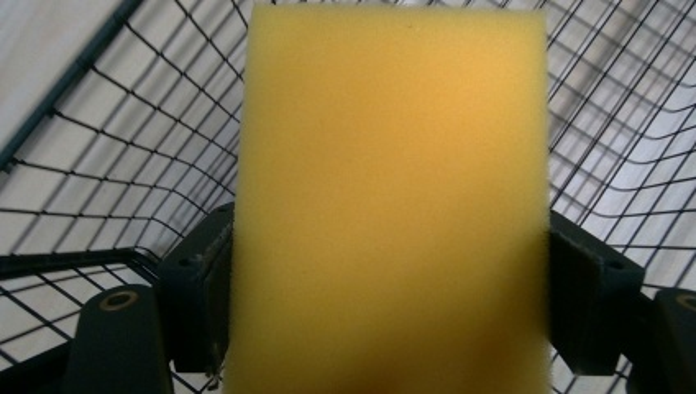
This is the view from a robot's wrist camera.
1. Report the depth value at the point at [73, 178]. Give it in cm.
Around 15.1 cm.
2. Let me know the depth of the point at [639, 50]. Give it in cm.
Maybe 14.8 cm.
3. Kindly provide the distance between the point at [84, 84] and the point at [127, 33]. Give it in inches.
approx 1.1 in
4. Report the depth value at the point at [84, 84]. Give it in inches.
The camera is 6.1 in from the point at [84, 84].
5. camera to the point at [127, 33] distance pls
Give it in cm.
The point at [127, 33] sits about 15.6 cm away.
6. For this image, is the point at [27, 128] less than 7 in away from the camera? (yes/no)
Yes.
